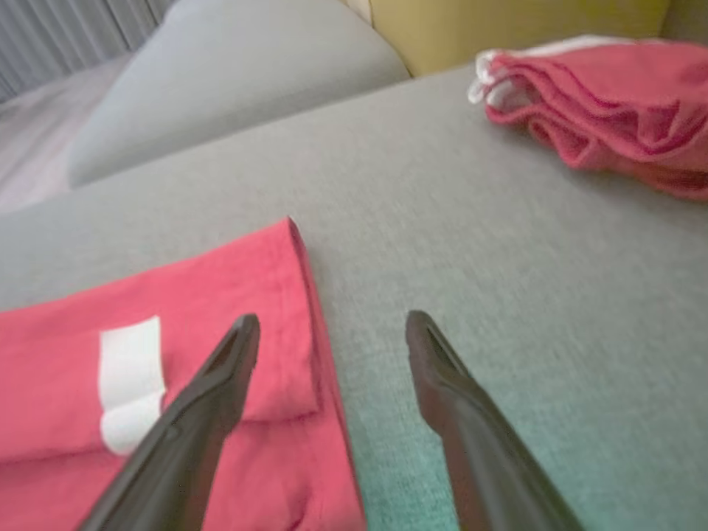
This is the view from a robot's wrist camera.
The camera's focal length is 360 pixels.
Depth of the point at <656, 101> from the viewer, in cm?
15.7 centimetres
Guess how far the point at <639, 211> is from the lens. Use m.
0.182 metres
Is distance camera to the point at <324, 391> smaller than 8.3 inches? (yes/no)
yes
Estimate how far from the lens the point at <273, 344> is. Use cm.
13.7 centimetres
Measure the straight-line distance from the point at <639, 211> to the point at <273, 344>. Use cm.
18.2 centimetres
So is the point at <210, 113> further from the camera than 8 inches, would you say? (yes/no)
yes
